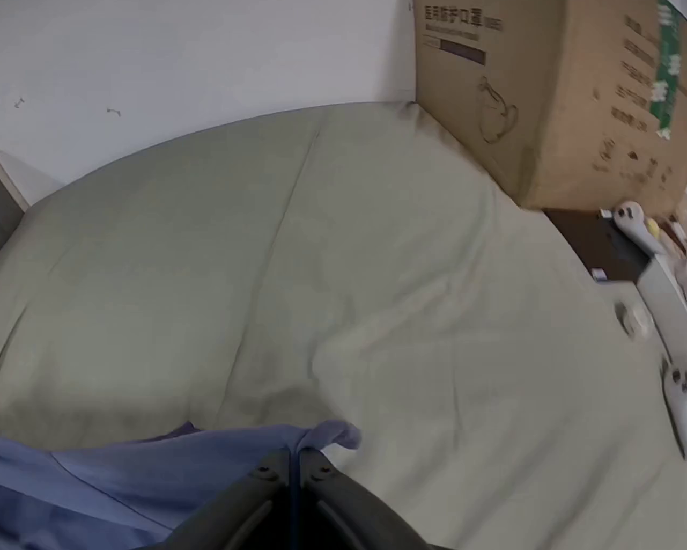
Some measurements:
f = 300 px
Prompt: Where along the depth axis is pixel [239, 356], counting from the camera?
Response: 0.291 meters.

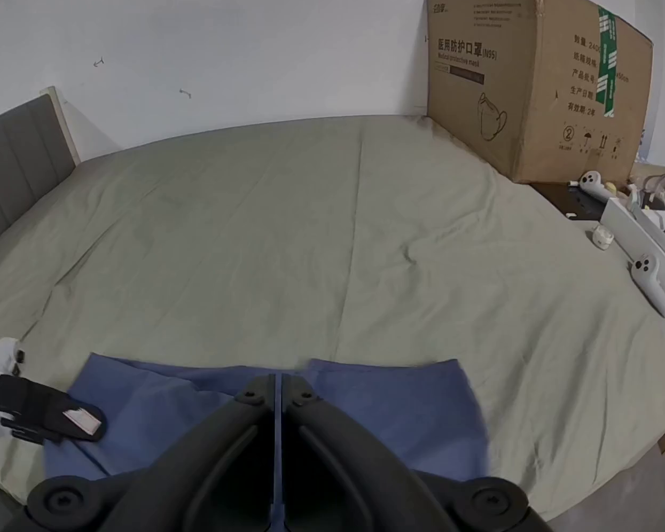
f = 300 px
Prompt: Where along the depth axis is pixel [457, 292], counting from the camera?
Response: 0.383 meters.

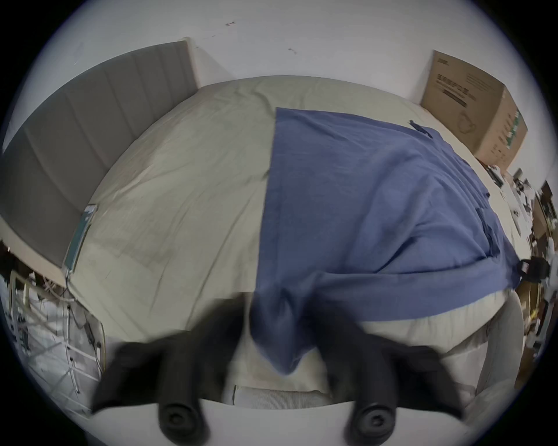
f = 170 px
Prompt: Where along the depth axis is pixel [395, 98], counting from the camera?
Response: 0.585 meters.

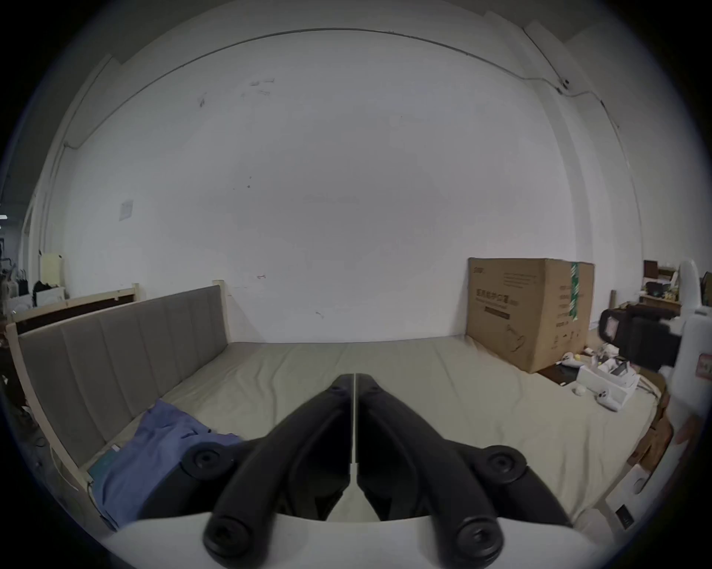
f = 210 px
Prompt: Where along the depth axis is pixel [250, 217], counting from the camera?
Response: 1.083 meters.

